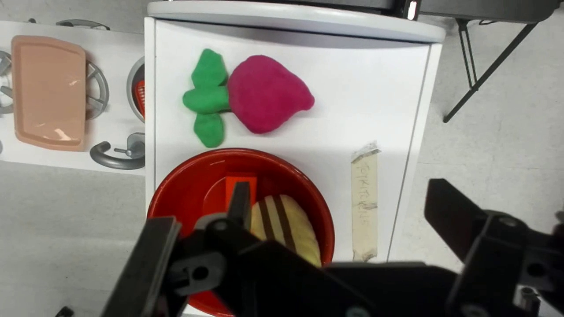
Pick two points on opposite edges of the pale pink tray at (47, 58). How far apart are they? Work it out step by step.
Physical span ≈ 22.4 cm
Opposite edges: (48, 37), (48, 148)
Apparent span = 148 − 37 = 111 px
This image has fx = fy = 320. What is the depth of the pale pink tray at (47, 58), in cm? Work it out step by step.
Distance from the camera = focal length × physical span / apparent span = 320 × 22.4 / 111 = 64.6 cm
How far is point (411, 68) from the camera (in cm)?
27.9
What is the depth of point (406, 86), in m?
0.28
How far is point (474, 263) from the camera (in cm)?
8.8
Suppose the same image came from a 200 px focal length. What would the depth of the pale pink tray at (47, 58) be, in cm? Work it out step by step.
Distance from the camera = focal length × physical span / apparent span = 200 × 22.4 / 111 = 40.4 cm
